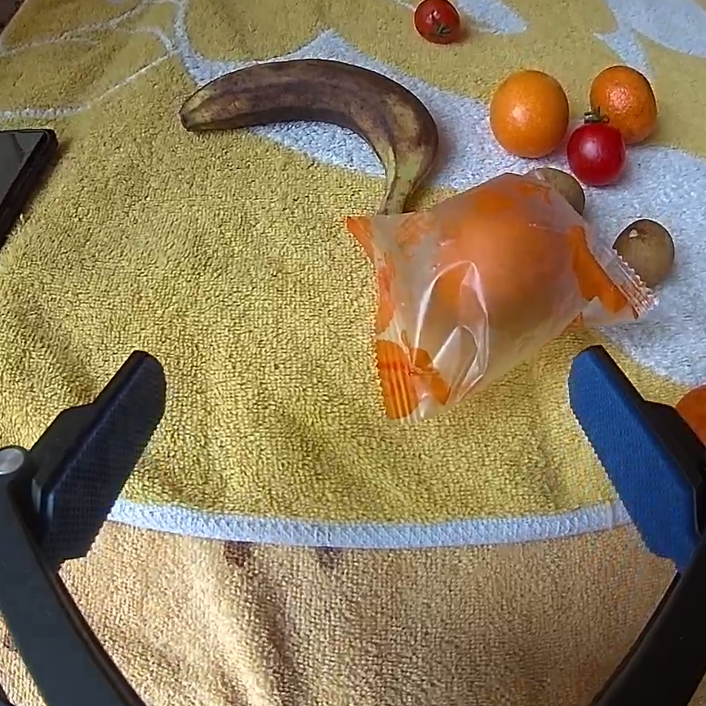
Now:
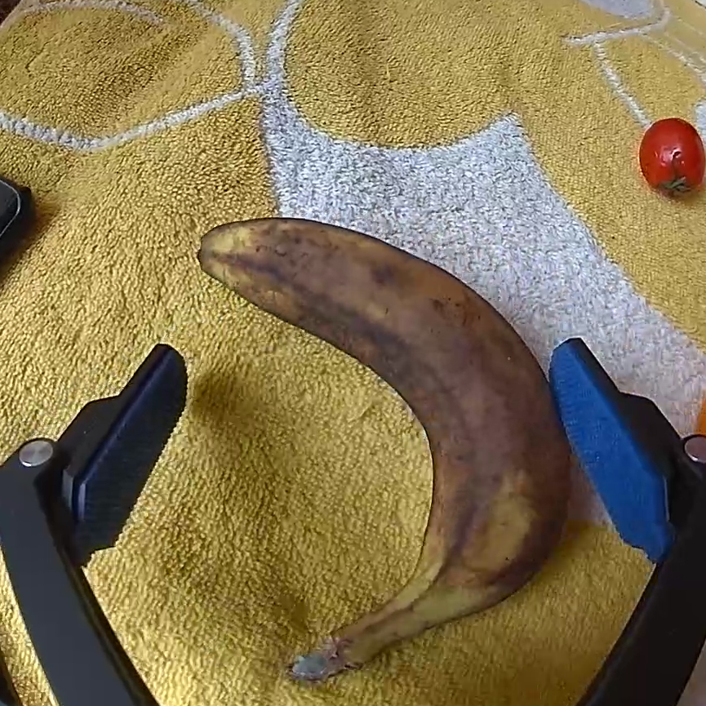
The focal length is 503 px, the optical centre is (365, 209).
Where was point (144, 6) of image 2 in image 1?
[82, 36]
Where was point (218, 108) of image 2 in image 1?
[156, 65]
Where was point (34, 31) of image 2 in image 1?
[10, 66]
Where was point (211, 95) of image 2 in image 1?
[150, 61]
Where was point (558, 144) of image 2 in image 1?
[362, 34]
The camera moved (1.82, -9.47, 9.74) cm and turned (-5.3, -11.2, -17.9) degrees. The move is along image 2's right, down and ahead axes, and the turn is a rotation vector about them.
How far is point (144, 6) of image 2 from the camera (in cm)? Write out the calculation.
Match in image 1: (82, 36)
Lens distortion: too large to triangulate
Depth by eye: about 20.3 cm
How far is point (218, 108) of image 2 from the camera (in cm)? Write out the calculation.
Match in image 1: (156, 65)
Lens distortion: too large to triangulate
Depth by eye: about 16.9 cm
